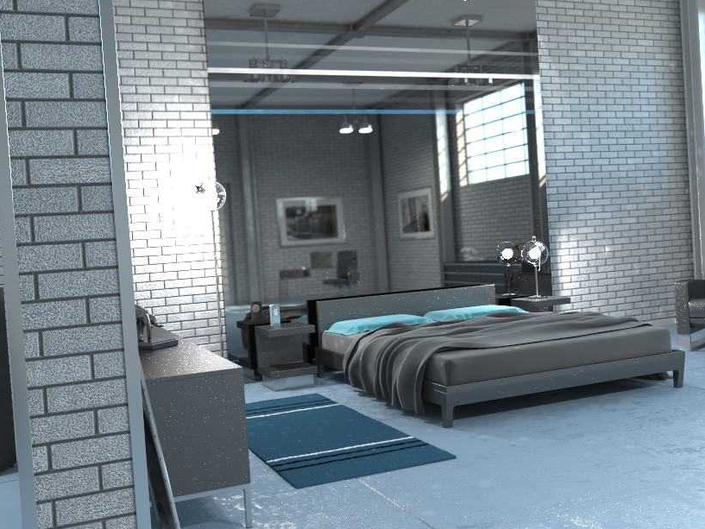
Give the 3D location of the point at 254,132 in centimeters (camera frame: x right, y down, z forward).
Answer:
(-85, -114, 660)

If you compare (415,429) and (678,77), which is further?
(678,77)

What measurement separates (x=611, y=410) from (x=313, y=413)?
194 centimetres

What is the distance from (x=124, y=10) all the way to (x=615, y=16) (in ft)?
17.1

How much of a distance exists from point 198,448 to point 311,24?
4683 mm

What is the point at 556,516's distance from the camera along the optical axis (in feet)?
10.4

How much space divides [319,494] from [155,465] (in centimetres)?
140

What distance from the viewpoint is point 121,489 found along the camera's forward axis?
1975mm

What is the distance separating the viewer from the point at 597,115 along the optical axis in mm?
8261

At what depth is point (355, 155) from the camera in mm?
6981

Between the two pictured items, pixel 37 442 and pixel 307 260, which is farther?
pixel 307 260

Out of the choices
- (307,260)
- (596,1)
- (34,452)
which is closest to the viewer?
(34,452)

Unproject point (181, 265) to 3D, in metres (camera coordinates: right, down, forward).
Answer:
(-1.46, 0.01, 6.51)

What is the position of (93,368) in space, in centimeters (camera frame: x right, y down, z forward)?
(-66, 27, 195)

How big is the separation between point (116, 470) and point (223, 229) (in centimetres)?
463

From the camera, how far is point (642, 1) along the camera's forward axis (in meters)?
8.50

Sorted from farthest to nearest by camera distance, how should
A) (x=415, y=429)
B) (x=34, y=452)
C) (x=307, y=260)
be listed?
1. (x=307, y=260)
2. (x=415, y=429)
3. (x=34, y=452)

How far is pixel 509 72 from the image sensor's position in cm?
764

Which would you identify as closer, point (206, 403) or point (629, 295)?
point (206, 403)

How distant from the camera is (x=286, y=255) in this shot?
672 centimetres

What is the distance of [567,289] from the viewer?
26.6ft

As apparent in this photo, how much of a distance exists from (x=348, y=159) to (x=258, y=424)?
9.29 ft

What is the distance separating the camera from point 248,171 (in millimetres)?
6578
